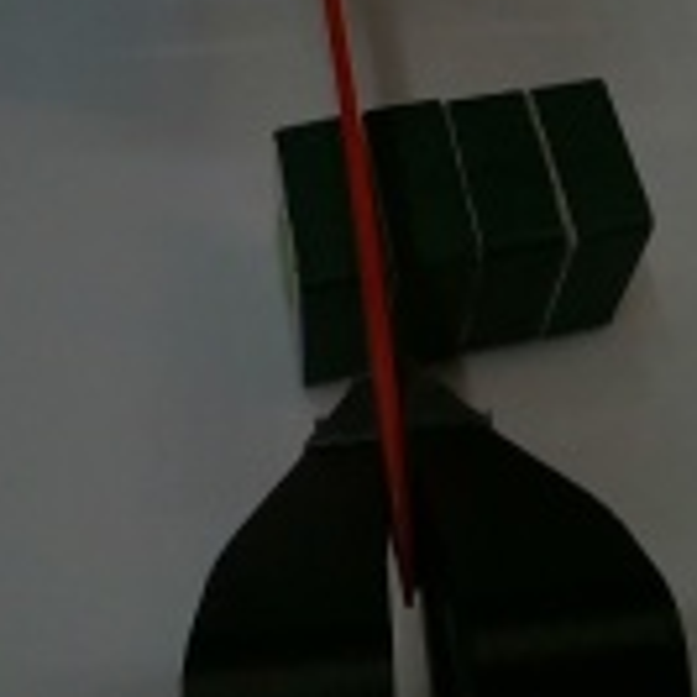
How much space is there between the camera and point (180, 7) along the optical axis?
0.878 feet

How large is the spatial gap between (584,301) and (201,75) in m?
0.131

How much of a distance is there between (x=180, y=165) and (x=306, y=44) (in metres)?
0.053

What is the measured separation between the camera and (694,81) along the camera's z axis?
0.846 feet

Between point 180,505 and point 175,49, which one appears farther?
point 175,49

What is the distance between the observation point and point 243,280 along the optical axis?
0.226m

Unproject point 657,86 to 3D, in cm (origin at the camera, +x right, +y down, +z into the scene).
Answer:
(10.1, -6.4, 25.7)

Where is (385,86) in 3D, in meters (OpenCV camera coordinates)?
(0.012, -0.063, 0.255)

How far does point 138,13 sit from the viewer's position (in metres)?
0.267

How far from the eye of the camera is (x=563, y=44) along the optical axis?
26.4 cm

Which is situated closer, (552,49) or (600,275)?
(600,275)

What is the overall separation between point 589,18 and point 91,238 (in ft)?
0.561

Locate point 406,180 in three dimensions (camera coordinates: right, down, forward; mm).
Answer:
(14, -30, 193)

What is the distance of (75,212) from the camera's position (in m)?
0.235

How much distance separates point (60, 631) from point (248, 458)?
52 mm

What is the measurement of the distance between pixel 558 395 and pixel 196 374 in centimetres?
9.5

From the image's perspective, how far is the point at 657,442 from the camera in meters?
0.208

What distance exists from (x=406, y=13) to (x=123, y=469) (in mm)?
146

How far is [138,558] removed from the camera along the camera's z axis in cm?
19.6

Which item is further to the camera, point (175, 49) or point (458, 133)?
point (175, 49)

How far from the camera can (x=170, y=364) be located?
0.216 m
